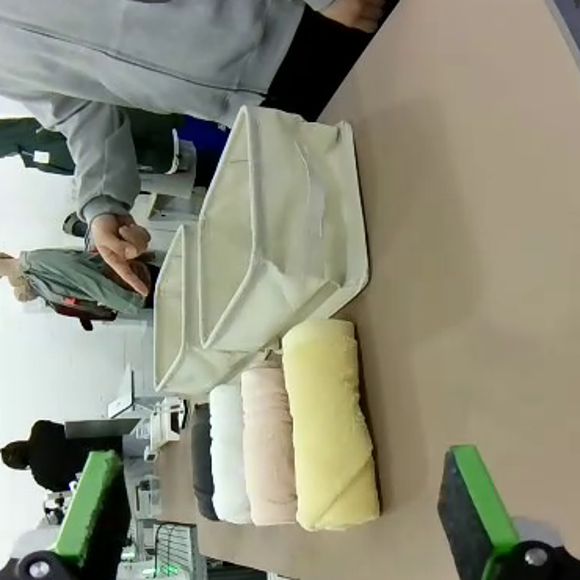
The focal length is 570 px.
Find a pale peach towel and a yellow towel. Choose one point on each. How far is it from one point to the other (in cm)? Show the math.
Pale peach towel: at (265, 447), depth ~ 69.7 cm
Yellow towel: at (333, 422), depth ~ 54.5 cm
Offset across the image ~ 9.6 cm
Depth offset = 69.7 - 54.5 = 15.2 cm
Straight-line distance = sqrt(offset across the image**2 + depth offset**2) = sqrt(9.6**2 + 15.2**2) = 18.0 cm
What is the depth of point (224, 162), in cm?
73.7
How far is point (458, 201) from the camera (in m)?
0.464
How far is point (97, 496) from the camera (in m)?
0.114
